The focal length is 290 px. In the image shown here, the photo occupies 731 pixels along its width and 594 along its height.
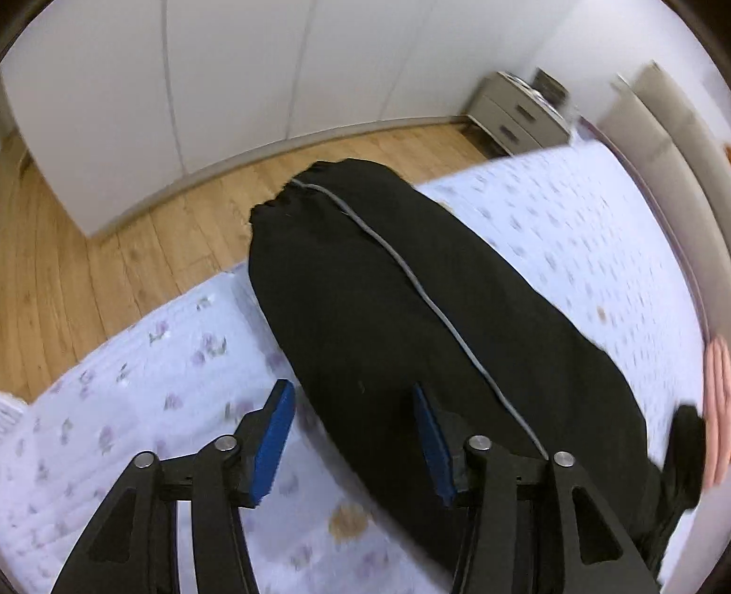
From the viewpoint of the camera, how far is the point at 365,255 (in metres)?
0.156

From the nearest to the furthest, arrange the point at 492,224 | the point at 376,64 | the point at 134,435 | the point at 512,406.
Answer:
the point at 134,435 < the point at 512,406 < the point at 492,224 < the point at 376,64

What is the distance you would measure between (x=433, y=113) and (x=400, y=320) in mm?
1423

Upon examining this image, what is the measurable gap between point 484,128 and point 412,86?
52.7 cm

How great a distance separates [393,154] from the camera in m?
1.075

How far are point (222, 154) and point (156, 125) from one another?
26.8cm

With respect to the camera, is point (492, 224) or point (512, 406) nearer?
point (512, 406)

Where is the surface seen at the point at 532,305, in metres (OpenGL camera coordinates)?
(0.118, -0.005, -0.181)

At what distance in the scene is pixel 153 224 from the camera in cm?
65.6

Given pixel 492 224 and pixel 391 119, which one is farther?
pixel 391 119

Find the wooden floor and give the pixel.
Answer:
[55, 276]

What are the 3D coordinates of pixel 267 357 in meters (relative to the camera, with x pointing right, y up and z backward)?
(-0.045, -0.027, -0.127)

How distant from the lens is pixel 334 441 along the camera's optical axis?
0.121 metres

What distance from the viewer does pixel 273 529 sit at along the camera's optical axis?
0.308ft

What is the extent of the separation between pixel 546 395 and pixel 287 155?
1.008m

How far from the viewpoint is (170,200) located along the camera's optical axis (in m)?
0.701

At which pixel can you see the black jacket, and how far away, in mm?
(409, 319), 142 mm

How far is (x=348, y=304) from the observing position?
138mm

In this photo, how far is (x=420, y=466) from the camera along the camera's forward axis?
0.370 feet

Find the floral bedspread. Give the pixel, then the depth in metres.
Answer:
[127,390], 0.097 metres
